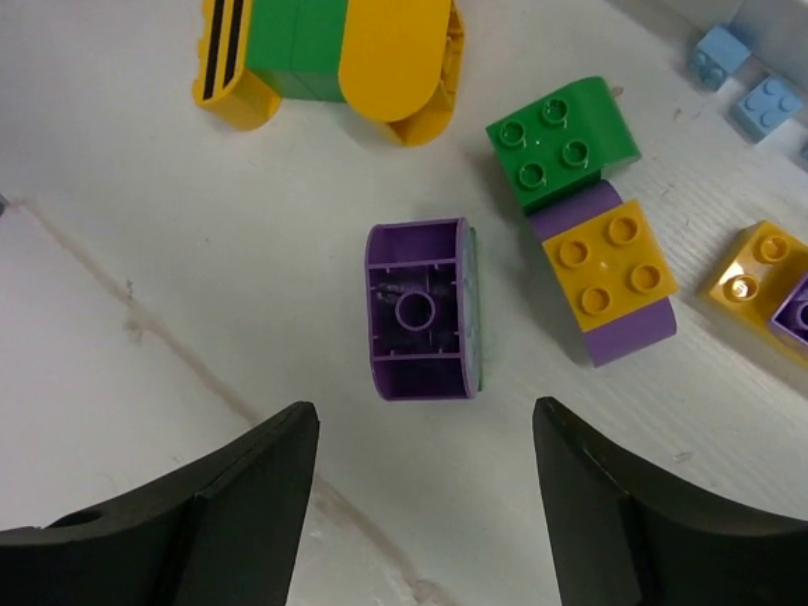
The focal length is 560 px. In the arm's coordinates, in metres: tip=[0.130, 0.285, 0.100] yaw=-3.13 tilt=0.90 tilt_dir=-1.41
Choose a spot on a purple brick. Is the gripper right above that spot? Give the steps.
Purple brick: pixel (647, 325)
Spot straight below the gripper: (452, 397)
Error right in the picture ≈ 0.066 m
Error up in the picture ≈ 0.023 m
Picture right, in the arm's axes = (cos(yaw), sin(yaw)) = (cos(-3.13), sin(-3.13)) = (-1.000, -0.012)
Picture up, in the arm's axes = (-sin(yaw), cos(yaw)) = (0.012, -1.000)
Move = error right × picture right + error up × picture up = 0.066 × (-1.000, -0.012) + 0.023 × (0.012, -1.000) = (-0.066, -0.024) m
New position = tip + move = (0.130, 0.285) + (-0.066, -0.024) = (0.064, 0.261) m
Length of the move = √((-0.066)² + (-0.024)²) = 0.070 m
Lined up (within 0.02 m)? 0.070 ≥ 0.02, so no
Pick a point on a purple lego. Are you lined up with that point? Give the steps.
Purple lego: pixel (420, 262)
Spot straight below the gripper: (452, 397)
Error right in the picture ≈ -0.006 m
Error up in the picture ≈ 0.044 m
Picture right, in the arm's axes = (cos(yaw), sin(yaw)) = (cos(-3.13), sin(-3.13)) = (-1.000, -0.012)
Picture up, in the arm's axes = (-sin(yaw), cos(yaw)) = (0.012, -1.000)
Move = error right × picture right + error up × picture up = -0.006 × (-1.000, -0.012) + 0.044 × (0.012, -1.000) = (0.007, -0.044) m
New position = tip + move = (0.130, 0.285) + (0.007, -0.044) = (0.137, 0.241) m
Length of the move = √(0.007² + (-0.044)²) = 0.045 m
Lined up (within 0.02 m)? 0.045 ≥ 0.02, so no
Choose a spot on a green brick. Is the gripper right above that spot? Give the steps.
Green brick: pixel (563, 140)
Spot straight below the gripper: (452, 397)
Error right in the picture ≈ 0.039 m
Error up in the picture ≈ 0.088 m
Picture right, in the arm's axes = (cos(yaw), sin(yaw)) = (cos(-3.13), sin(-3.13)) = (-1.000, -0.012)
Picture up, in the arm's axes = (-sin(yaw), cos(yaw)) = (0.012, -1.000)
Move = error right × picture right + error up × picture up = 0.039 × (-1.000, -0.012) + 0.088 × (0.012, -1.000) = (-0.038, -0.088) m
New position = tip + move = (0.130, 0.285) + (-0.038, -0.088) = (0.092, 0.197) m
Length of the move = √((-0.038)² + (-0.088)²) = 0.096 m
Lined up (within 0.02 m)? 0.096 ≥ 0.02, so no
